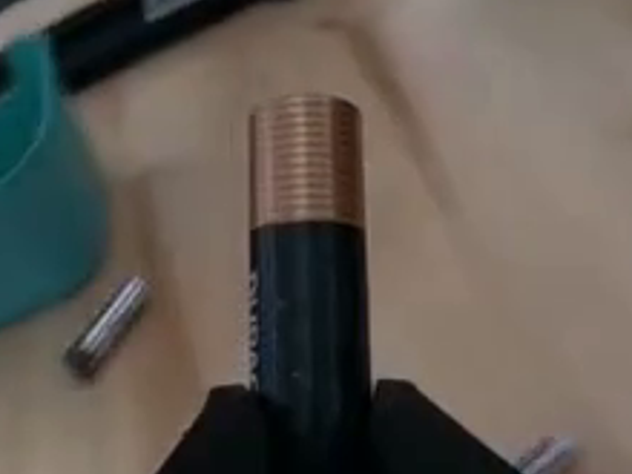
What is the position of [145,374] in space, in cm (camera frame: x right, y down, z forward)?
(-7.3, 5.8, 38.7)

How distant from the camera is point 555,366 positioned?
0.320 meters

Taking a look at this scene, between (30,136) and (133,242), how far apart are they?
0.106 metres

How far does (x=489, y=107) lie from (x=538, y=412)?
0.162m

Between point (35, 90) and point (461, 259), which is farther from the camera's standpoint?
point (35, 90)

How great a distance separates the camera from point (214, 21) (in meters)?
0.577

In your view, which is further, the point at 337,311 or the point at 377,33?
the point at 377,33

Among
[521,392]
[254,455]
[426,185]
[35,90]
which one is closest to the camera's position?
[254,455]

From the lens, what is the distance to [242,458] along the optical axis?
0.084 metres

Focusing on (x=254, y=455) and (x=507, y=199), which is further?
(x=507, y=199)

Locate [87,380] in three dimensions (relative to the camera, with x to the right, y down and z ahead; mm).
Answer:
(-100, 63, 396)

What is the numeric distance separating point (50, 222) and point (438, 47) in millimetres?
208

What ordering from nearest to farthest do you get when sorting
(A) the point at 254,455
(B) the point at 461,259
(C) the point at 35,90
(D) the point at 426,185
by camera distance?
(A) the point at 254,455
(B) the point at 461,259
(D) the point at 426,185
(C) the point at 35,90

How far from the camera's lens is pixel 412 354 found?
345 mm

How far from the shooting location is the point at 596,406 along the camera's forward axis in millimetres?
305

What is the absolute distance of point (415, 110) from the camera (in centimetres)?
44.4

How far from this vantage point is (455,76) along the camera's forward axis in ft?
1.478

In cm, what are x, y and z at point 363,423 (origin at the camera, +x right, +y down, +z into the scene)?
(0.5, 1.9, 9.7)

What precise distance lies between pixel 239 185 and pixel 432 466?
1.229ft

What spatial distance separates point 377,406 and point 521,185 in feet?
0.982

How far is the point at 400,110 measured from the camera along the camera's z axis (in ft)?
1.469

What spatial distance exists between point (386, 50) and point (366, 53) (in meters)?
0.011

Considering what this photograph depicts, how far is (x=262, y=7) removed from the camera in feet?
1.861
